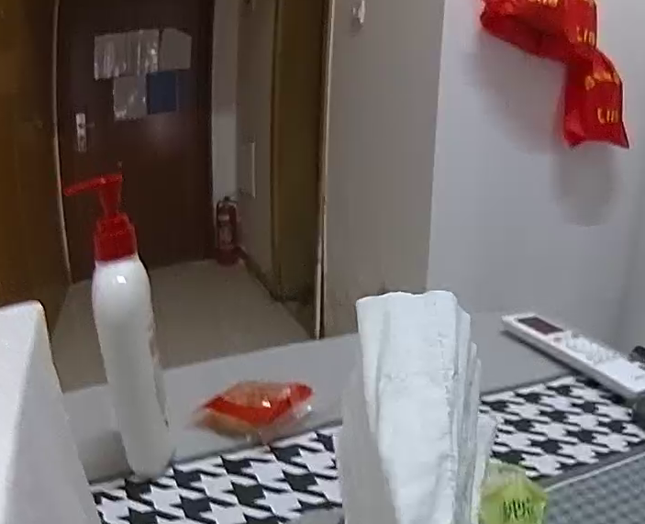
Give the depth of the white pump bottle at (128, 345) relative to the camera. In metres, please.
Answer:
Roughly 0.339 metres.
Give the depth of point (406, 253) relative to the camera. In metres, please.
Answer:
Roughly 1.579 metres.
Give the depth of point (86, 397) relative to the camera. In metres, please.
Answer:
Roughly 0.480 metres.
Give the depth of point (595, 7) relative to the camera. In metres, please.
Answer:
Roughly 1.306 metres.
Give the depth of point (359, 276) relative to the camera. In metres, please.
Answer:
Roughly 1.924 metres.
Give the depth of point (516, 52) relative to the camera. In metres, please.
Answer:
Roughly 1.379 metres.
